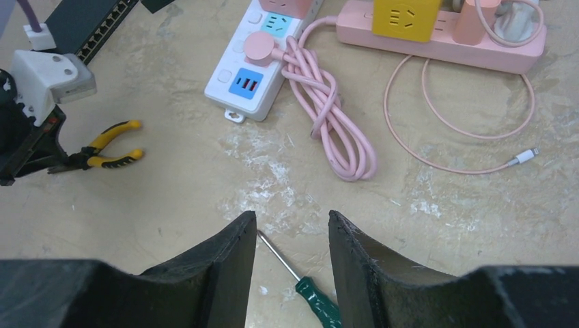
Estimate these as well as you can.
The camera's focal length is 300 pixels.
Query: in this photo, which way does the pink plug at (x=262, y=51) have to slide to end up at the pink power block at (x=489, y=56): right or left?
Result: right
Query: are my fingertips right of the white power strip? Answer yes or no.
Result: yes
